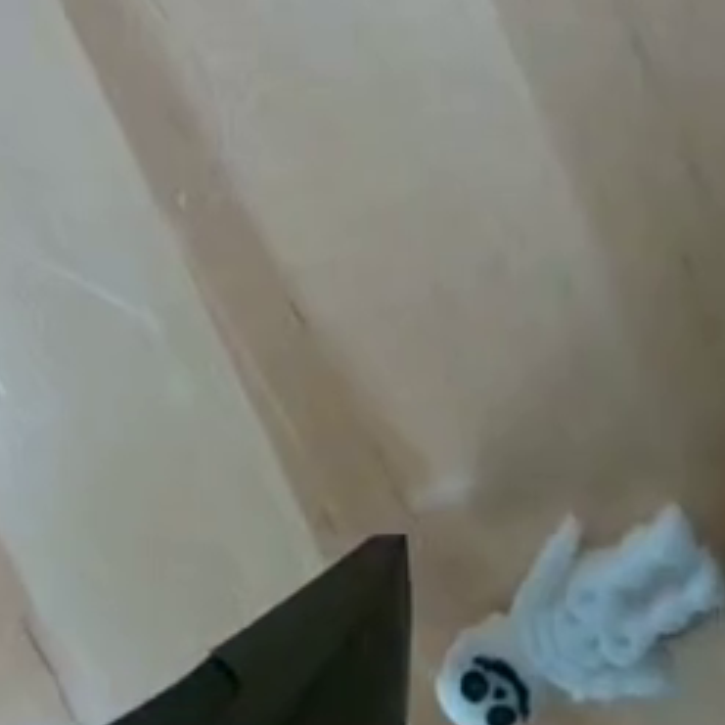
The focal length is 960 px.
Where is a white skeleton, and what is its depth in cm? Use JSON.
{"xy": [588, 644], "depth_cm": 11.3}
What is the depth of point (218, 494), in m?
0.121
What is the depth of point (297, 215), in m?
0.110
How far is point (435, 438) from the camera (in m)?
0.113
